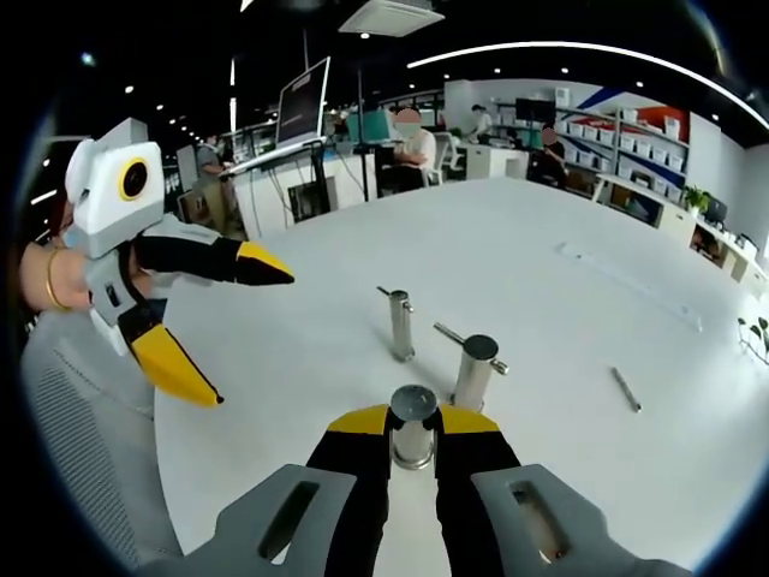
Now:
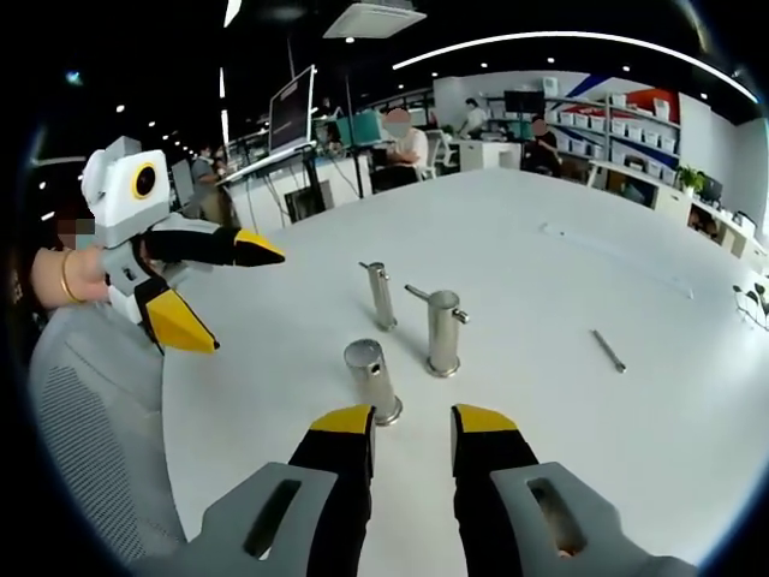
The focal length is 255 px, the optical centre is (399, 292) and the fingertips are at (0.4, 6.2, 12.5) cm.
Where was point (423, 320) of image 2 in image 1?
[453, 362]
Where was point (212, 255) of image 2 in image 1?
[210, 269]
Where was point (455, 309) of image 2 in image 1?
[494, 359]
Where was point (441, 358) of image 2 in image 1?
[467, 400]
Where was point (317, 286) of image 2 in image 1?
[325, 302]
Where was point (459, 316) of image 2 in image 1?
[497, 366]
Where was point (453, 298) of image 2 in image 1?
[492, 347]
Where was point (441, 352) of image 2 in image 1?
[468, 395]
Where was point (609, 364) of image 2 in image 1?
[625, 404]
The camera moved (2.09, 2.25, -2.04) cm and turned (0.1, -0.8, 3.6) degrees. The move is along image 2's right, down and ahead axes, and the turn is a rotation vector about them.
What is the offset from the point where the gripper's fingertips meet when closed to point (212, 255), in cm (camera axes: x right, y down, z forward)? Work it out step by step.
In image 1: (210, 269)
Lens distortion: too large to triangulate
Depth by eye ≈ 17.0 cm
Right of the camera ≈ -15.8 cm
Down from the camera ≈ -3.2 cm
Offset = (right, down, depth) − fingertips = (-15.8, -3.2, 17.0) − (0.4, 6.2, 12.5) = (-16.2, -9.4, 4.5) cm
Between the fingers? no
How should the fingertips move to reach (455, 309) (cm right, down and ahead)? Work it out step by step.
In image 1: (494, 359)
Lens distortion: too large to triangulate
Depth by eye ≈ 14.3 cm
Right of the camera = (x − centre x) × depth ÷ focal length = (455 − 399) × 14.3 ÷ 255 = 3.1 cm
Down from the camera = (y − centre y) × depth ÷ focal length = (309 − 292) × 14.3 ÷ 255 = 1.0 cm
Offset = (right, down, depth) − fingertips = (3.1, 1.0, 14.3) − (0.4, 6.2, 12.5) = (2.7, -5.2, 1.8) cm
Between the fingers? no
